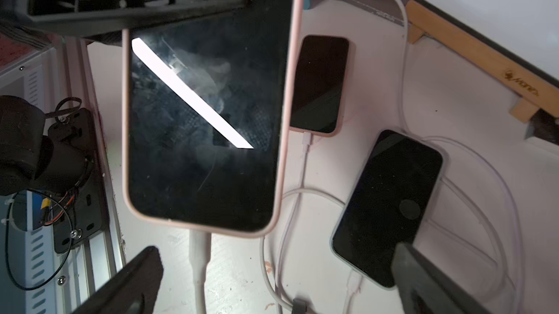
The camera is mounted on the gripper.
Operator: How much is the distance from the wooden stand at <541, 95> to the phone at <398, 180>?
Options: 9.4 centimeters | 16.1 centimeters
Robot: 16.1 centimeters
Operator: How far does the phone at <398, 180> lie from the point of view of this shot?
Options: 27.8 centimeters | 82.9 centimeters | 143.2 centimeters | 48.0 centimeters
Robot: 27.8 centimeters
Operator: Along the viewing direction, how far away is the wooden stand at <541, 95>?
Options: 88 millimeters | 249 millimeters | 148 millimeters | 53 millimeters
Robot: 249 millimeters
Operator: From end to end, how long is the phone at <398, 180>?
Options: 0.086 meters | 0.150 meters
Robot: 0.150 meters
